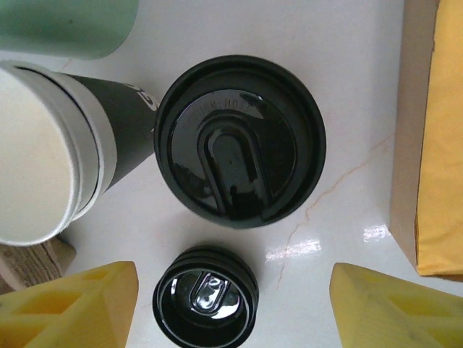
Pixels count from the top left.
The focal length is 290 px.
lateral move to align with the black lid at pixel <238, 141> (centimeters; count right as positive): +0.2
Wrist-cam up/down from the gripper axis toward the black lid at pixel <238, 141>: up
the black lid at pixel <238, 141> depth (centimeters): 12.9
